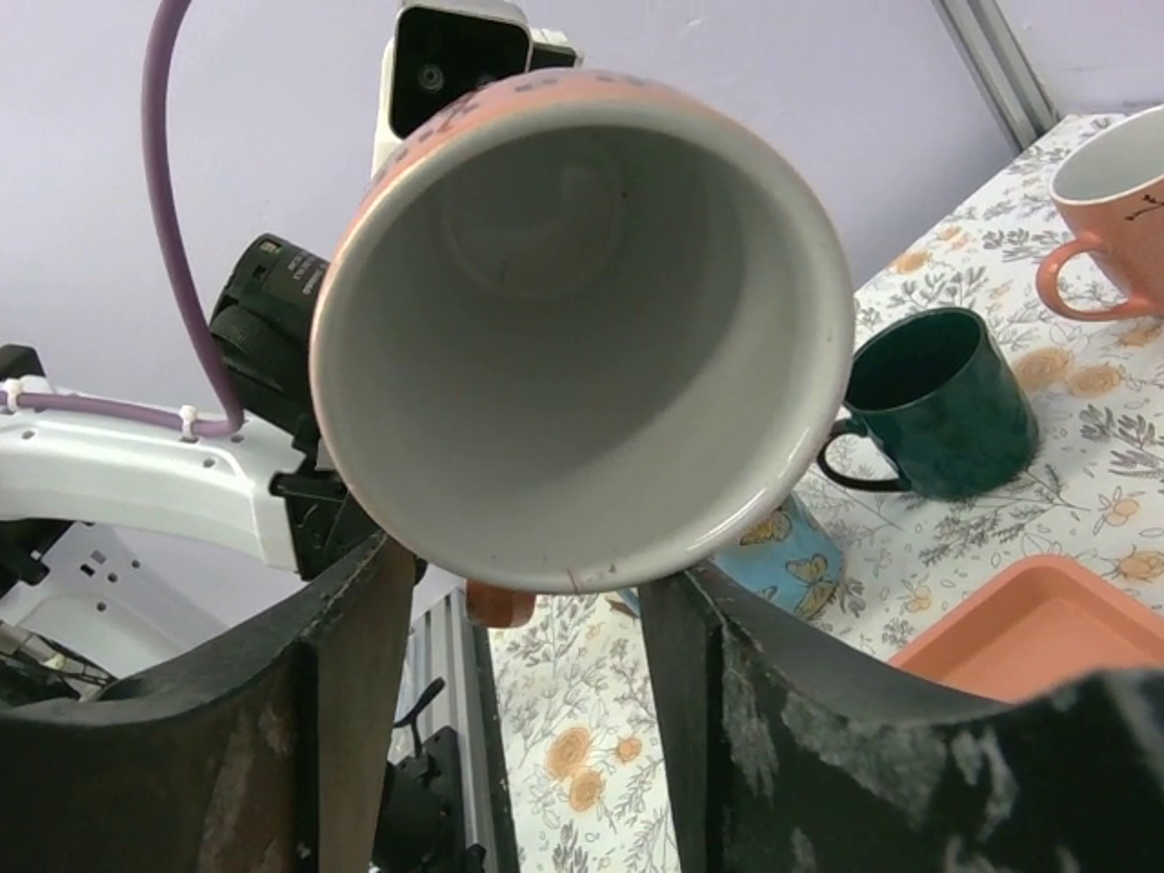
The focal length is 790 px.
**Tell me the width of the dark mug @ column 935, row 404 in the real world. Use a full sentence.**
From the image, the width of the dark mug @ column 935, row 404 is estimated at 0.108 m.

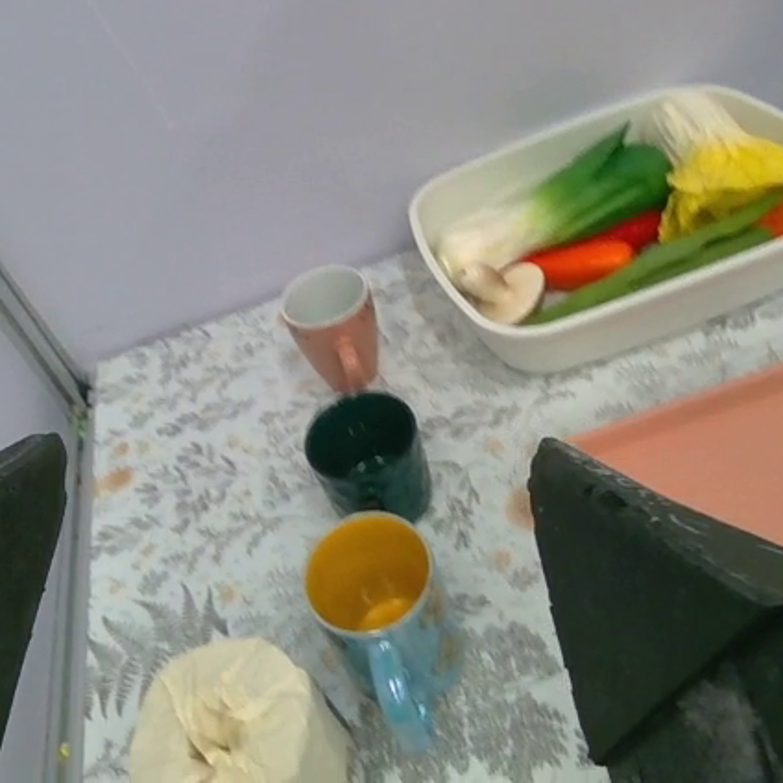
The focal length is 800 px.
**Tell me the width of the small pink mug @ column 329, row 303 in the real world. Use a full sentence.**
From the image, the width of the small pink mug @ column 329, row 303 is estimated at 0.078 m.

